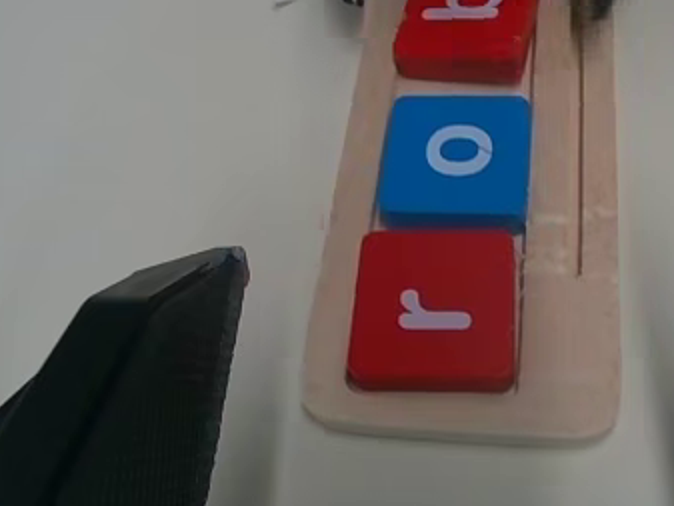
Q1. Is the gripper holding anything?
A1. No, the dark gripper finger in view isn't holding or touching anything that can be seen.

Q2. please estimate depth for the point at (159, 369)
In cm, please. No need to be exact.
A2. 8

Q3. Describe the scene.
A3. A light wooden tray lies on a pale surface, with red and blue letter tiles sitting in a row in its groove. The tiles carry white letters, turned sideways from this view. A dark gripper finger reaches in from the lower left.

Q4. How far back from the lens is the wooden tray near (465, 409) in cm? No need to be exact.
A4. 13

Q5. How far apart are the wooden tray near (465, 409) and the point at (485, 255) in real space, point to point in cm? No need to be exact.
A5. 3

Q6. Tell me the distance from the viewpoint to the point at (439, 257). In cm, please. No need to be exact.
A6. 14

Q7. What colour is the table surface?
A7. The surface is a pale greyish white.

